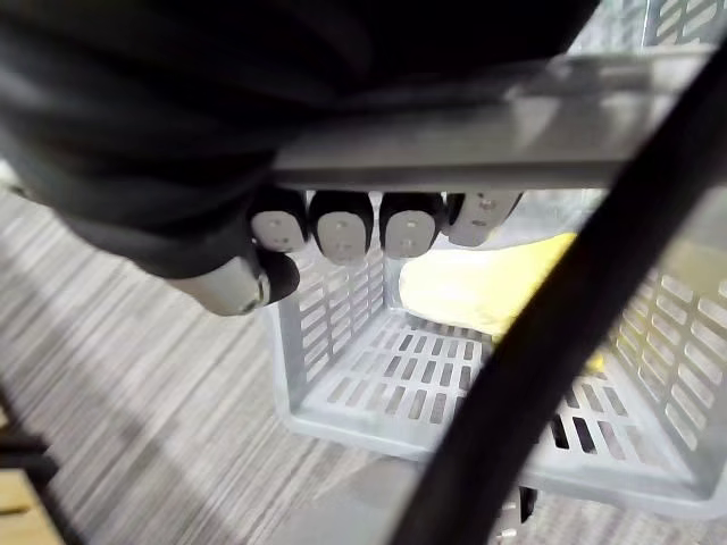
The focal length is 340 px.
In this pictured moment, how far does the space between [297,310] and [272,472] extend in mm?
581

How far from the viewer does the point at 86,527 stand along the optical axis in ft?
2.30

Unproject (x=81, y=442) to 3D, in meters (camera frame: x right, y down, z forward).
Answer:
(-0.619, 0.354, 0.771)

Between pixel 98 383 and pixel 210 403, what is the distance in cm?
30.7

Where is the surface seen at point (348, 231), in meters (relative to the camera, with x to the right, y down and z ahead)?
(-0.002, -0.014, 0.087)

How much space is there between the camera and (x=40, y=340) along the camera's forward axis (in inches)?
35.11

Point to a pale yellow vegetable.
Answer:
[476, 288]

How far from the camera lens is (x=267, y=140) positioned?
6.1 cm

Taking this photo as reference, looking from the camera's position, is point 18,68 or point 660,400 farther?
point 660,400

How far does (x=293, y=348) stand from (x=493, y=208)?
18.6 cm

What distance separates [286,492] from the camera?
0.66m

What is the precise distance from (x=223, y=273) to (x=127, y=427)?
2.922 ft

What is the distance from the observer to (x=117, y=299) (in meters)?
0.90

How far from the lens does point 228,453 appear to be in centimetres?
70.3

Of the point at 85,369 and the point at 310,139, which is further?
the point at 85,369

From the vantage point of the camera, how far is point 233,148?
0.193ft

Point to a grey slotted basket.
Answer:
(375,385)

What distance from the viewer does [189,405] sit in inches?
29.81

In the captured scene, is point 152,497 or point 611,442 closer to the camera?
point 611,442
